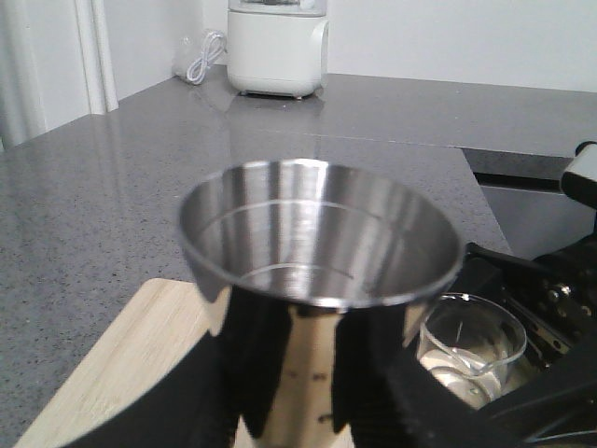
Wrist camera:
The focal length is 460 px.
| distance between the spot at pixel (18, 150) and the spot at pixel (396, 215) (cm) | 61.4 |
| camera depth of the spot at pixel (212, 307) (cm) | 8.0 |
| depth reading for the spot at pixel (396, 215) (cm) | 11.5 |
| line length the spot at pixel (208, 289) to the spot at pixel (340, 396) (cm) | 3.1 |
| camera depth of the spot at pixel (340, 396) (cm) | 8.2 |
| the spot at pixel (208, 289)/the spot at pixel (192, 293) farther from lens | spot at pixel (192, 293) |
